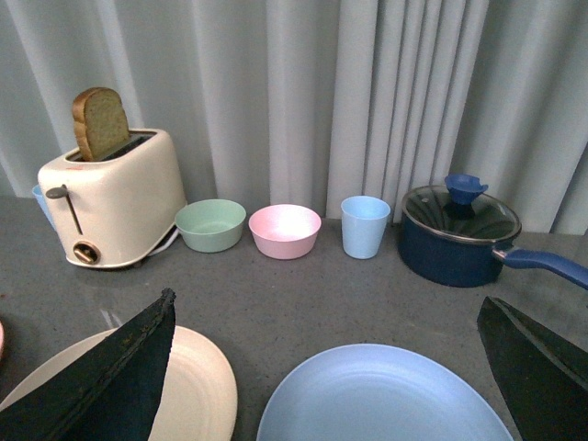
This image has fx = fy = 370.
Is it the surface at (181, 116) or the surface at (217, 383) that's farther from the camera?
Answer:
The surface at (181, 116)
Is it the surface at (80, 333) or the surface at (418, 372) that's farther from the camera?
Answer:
The surface at (80, 333)
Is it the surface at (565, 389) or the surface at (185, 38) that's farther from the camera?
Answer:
The surface at (185, 38)
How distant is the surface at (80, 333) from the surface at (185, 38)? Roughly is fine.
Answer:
46 centimetres
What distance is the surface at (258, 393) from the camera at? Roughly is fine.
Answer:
38 centimetres
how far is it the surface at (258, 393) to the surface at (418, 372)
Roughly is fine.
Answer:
17 centimetres
